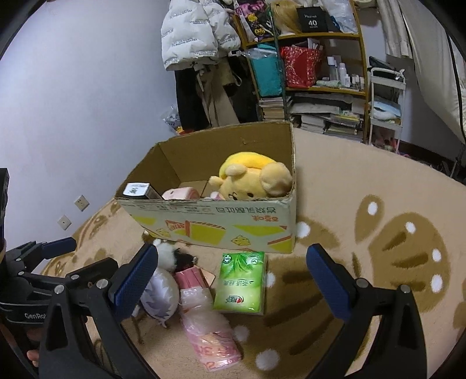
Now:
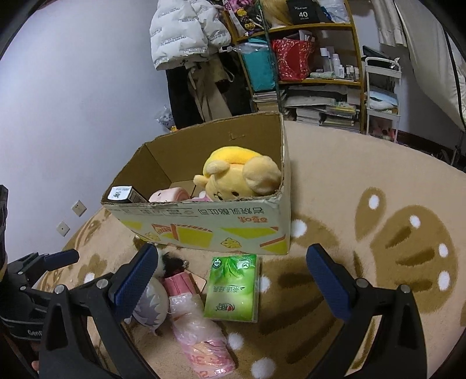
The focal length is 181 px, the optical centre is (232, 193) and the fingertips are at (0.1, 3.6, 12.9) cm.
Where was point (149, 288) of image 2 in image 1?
[163, 280]
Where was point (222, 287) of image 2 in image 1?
[232, 281]
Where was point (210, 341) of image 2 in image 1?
[218, 332]
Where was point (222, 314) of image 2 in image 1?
[231, 306]
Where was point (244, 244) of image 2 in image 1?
[254, 242]
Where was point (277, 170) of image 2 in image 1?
[289, 175]
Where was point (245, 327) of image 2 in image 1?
[251, 320]
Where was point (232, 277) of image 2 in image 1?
[241, 272]
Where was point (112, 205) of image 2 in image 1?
[127, 201]
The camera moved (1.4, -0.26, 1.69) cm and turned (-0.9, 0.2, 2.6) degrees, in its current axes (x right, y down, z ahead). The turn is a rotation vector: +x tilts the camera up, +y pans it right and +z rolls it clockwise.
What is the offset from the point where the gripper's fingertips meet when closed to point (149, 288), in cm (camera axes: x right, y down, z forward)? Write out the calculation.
Same point in image 1: (163, 280)
Lens distortion: too large to triangulate
Depth by eye ≈ 15.0 cm
Right of the camera ≈ -8.4 cm
Down from the camera ≈ 9.6 cm
Offset = (right, down, depth) − fingertips = (-8.4, 9.6, 15.0) − (0.1, 3.6, 12.9) = (-8.5, 6.0, 2.1) cm
Between the fingers? no
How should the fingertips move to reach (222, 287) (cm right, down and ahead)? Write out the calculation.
Same point in image 1: (232, 281)
Lens distortion: too large to triangulate
Depth by eye ≈ 16.8 cm
Right of the camera ≈ -1.0 cm
Down from the camera ≈ 9.7 cm
Offset = (right, down, depth) − fingertips = (-1.0, 9.7, 16.8) − (0.1, 3.6, 12.9) = (-1.1, 6.1, 3.9) cm
Between the fingers? no
